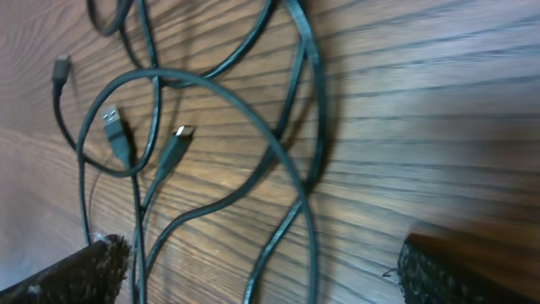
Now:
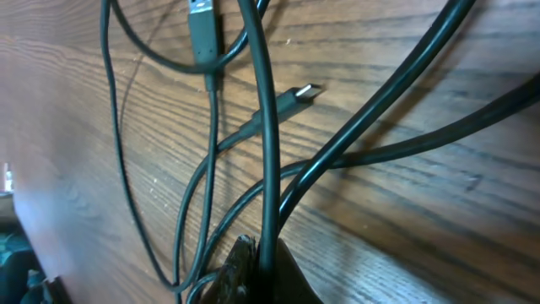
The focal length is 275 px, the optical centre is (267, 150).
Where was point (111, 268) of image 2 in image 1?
out of view
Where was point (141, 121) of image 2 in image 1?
[102, 202]
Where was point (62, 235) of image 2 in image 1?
out of view
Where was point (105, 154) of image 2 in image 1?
[74, 231]
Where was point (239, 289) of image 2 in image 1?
on the gripper
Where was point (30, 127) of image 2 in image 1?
out of view
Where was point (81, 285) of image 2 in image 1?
out of view
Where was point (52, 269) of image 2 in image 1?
out of view
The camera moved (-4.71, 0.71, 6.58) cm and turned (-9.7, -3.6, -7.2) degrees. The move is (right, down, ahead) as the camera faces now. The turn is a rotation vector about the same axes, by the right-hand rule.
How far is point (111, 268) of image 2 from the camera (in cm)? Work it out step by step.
Match in image 1: out of view, so can't triangulate
Estimated depth ≈ 27.6 cm
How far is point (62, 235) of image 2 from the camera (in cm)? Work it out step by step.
Match in image 1: out of view, so can't triangulate
Estimated depth ≈ 39.8 cm
